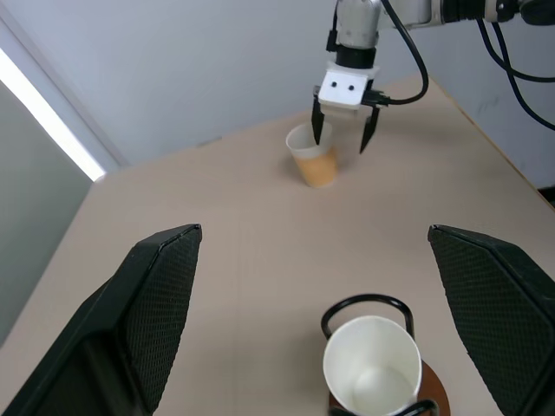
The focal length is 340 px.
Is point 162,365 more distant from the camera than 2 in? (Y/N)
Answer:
Y
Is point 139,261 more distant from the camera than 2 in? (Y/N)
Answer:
Y
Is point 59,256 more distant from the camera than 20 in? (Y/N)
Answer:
Y
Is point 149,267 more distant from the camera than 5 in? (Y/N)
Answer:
N
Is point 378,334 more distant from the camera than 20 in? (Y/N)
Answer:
N
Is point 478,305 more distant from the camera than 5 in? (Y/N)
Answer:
N
